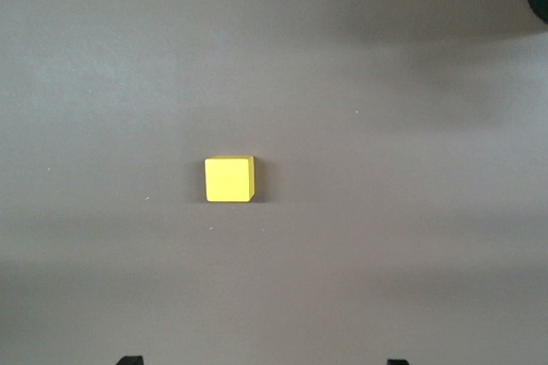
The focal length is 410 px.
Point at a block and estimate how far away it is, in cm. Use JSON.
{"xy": [229, 180], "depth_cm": 47.1}
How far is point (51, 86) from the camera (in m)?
0.503
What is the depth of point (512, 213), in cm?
51.9
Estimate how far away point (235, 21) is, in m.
0.479
